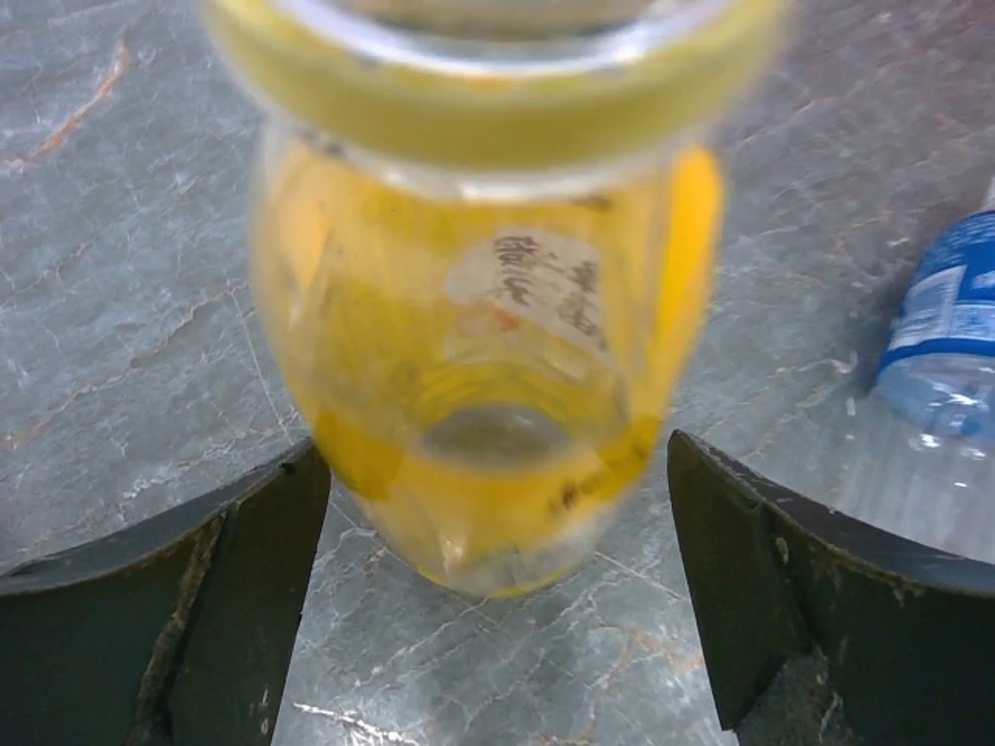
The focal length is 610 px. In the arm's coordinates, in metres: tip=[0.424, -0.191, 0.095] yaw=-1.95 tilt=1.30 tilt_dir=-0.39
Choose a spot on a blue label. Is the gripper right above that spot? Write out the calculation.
Blue label: pixel (949, 310)
Spot straight below the gripper: (493, 519)
Error right in the image ≈ 0.155 m
Error up in the image ≈ 0.062 m
Image right, in the arm's axes = (cos(yaw), sin(yaw)) = (cos(-1.95), sin(-1.95)) = (-0.370, -0.929)
Image up, in the arm's axes = (-sin(yaw), cos(yaw)) = (0.929, -0.370)
Move = error right × image right + error up × image up = 0.155 × (-0.370, -0.929) + 0.062 × (0.929, -0.370) = (0.000, -0.167) m
Goal = tip + move = (0.424, -0.191) + (0.000, -0.167) = (0.424, -0.358) m
Length of the move = √(0.000² + (-0.167)²) = 0.167 m
Lined up (within 0.02 m)? 0.167 ≥ 0.02, so no
